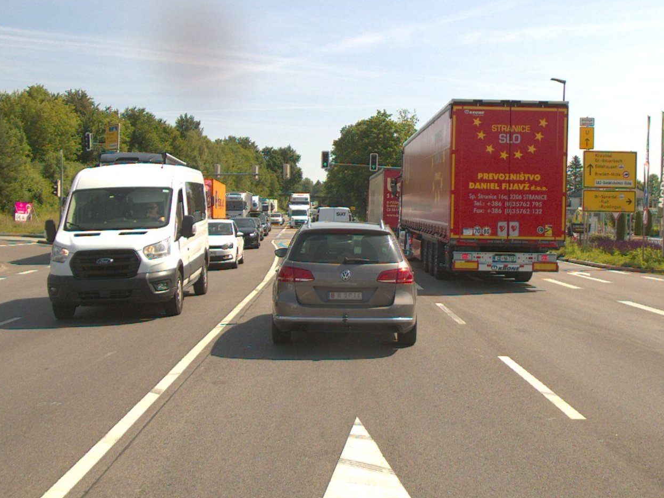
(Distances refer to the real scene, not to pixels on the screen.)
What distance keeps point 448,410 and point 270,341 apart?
4113mm

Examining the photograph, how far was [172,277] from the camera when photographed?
14.0 m

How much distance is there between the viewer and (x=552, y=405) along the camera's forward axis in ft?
23.4

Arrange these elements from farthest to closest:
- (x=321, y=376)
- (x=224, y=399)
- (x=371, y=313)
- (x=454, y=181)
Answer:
(x=454, y=181)
(x=371, y=313)
(x=321, y=376)
(x=224, y=399)

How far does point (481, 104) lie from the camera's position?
18245 millimetres

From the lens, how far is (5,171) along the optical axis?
230 ft

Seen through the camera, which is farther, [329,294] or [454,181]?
[454,181]

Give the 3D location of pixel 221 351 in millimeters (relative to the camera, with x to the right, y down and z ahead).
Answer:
(-1258, 1110, 9890)

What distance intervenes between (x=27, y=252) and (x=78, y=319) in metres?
25.8

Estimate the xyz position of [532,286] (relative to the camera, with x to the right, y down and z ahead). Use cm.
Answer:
(443, 79, 1887)

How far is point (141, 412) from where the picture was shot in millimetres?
6694

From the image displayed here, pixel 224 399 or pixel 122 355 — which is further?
pixel 122 355

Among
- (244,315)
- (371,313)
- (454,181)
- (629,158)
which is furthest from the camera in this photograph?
(629,158)

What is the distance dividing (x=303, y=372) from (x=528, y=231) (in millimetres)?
10823

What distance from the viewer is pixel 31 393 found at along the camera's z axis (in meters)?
7.79

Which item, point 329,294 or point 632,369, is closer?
point 632,369

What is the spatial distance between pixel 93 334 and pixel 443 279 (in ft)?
36.8

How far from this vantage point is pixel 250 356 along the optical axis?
31.2ft

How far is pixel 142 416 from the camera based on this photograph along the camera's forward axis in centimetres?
676

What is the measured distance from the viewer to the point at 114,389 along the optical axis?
782 centimetres

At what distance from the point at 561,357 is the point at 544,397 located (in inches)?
93.9

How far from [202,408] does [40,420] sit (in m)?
1.23

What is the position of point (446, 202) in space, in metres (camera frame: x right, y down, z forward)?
(2.59, -0.99, 19.34)
